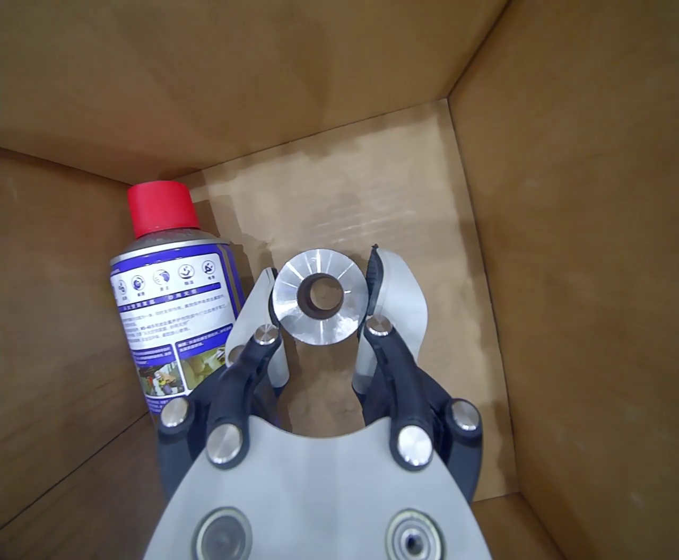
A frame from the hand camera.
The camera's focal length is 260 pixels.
Depth estimate for the spot at (90, 286), please.
A: 12.4 cm
B: 25.9 cm

A

What is the depth value of the spray can @ (170, 298)?
A: 2.4 cm
B: 11.6 cm
C: 6.9 cm
D: 4.1 cm

B

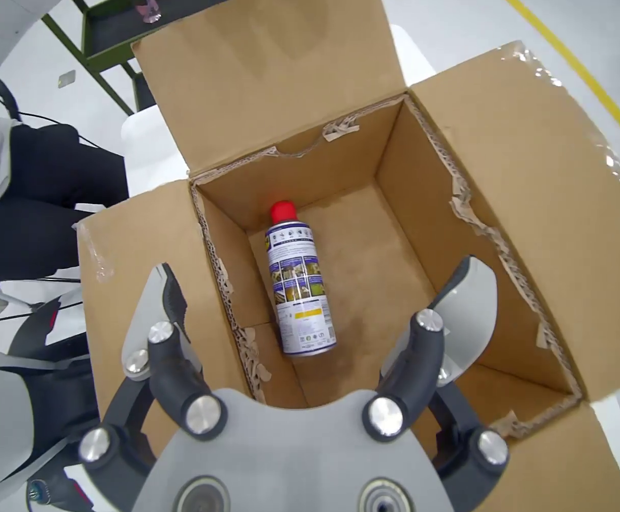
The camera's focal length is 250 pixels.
Depth estimate for the red cap @ (283, 211), please.
A: 19.5 cm
B: 32.3 cm

B

What is the depth value of the spot at (229, 274)?
A: 9.9 cm
B: 22.1 cm
C: 33.0 cm
D: 14.8 cm

B

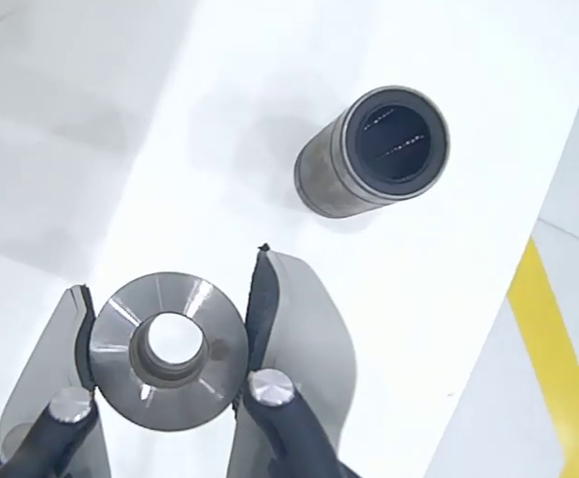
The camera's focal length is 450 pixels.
Depth estimate for the spot at (361, 235), please.
A: 16.1 cm
B: 8.9 cm
C: 29.1 cm
D: 4.9 cm

C

What is the depth value of the spot at (295, 327)?
A: 10.1 cm
B: 5.8 cm

A

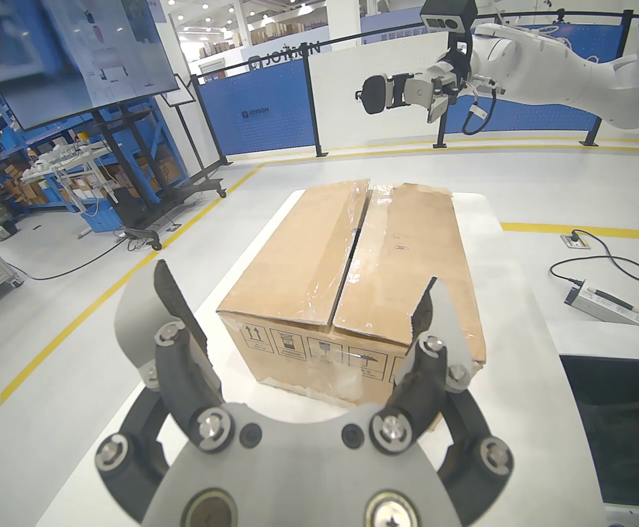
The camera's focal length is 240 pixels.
Depth estimate for the spot at (141, 73), please.
A: 261.0 cm
B: 175.8 cm

B

What is the depth value of the white table @ (503, 310)?
A: 37.2 cm
B: 25.1 cm

A

